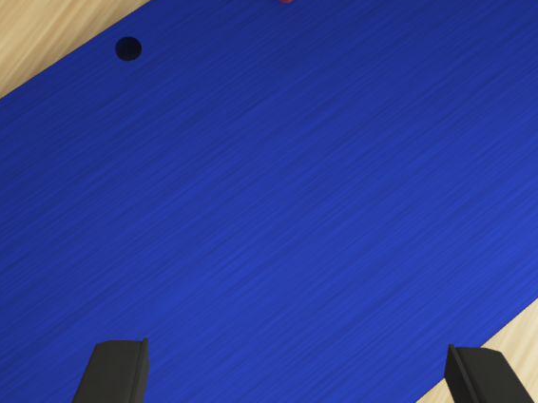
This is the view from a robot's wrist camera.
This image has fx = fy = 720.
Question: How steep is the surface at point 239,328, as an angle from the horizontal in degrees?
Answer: 0 deg

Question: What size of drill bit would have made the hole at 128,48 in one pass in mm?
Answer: 8 mm

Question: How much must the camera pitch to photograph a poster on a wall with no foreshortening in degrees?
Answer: 78 deg

